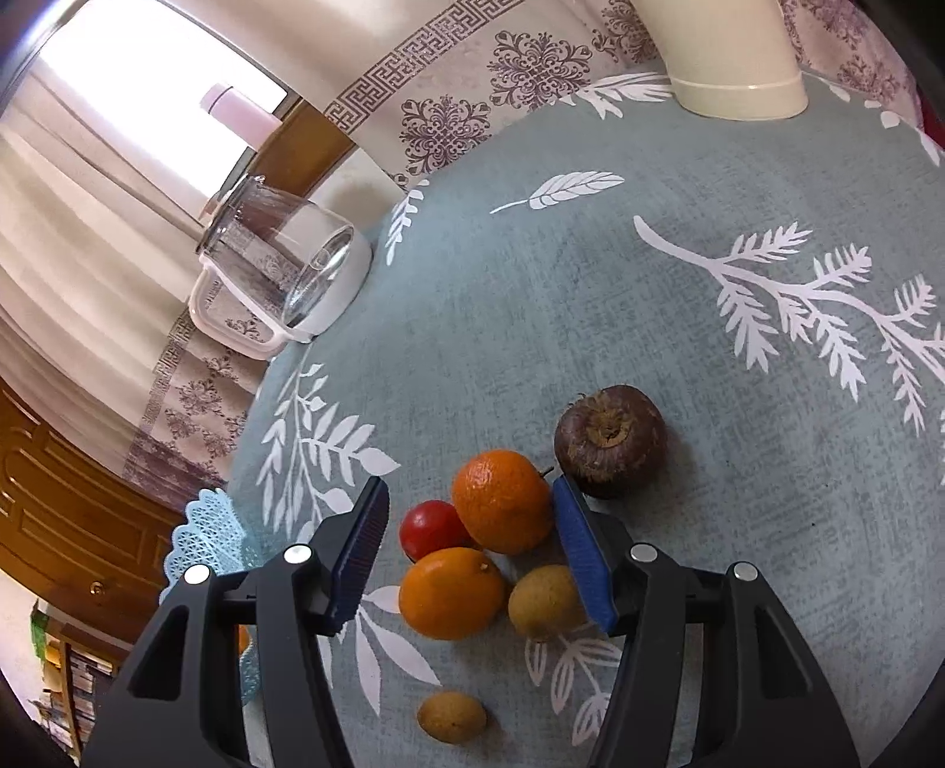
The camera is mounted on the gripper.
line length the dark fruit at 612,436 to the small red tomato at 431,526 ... 3 inches
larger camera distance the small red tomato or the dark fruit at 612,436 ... The small red tomato
